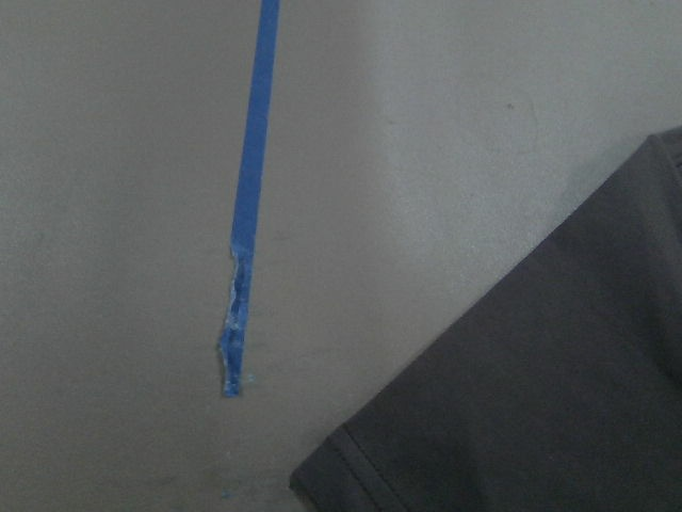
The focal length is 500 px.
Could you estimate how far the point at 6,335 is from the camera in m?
0.18

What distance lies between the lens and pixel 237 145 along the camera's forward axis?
224 millimetres

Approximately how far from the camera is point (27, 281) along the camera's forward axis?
0.19 m

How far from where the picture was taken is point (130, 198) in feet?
0.69

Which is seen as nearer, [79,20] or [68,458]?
[68,458]

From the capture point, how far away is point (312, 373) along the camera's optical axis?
7.13 inches

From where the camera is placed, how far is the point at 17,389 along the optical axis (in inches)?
6.85

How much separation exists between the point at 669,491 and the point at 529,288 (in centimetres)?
8.2

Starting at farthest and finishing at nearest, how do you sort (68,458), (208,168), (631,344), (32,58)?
(32,58), (208,168), (631,344), (68,458)

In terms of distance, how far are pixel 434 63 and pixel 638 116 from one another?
10.4cm

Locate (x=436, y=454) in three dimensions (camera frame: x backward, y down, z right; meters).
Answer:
(-0.169, 0.067, 0.032)

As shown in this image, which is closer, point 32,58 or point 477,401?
point 477,401

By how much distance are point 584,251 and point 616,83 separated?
106mm

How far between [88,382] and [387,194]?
0.14 metres

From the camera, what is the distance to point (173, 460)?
166 mm

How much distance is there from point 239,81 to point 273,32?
0.04 metres

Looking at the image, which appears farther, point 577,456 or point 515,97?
point 515,97

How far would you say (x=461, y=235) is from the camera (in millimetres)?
210

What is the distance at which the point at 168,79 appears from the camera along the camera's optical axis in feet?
0.79

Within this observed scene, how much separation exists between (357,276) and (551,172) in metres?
0.10

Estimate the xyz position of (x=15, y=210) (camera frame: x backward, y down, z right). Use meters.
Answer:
(-0.205, -0.020, -0.135)

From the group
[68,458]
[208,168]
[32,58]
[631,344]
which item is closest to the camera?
[68,458]

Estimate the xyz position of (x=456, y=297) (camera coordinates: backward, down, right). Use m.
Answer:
(-0.197, 0.015, 0.046)
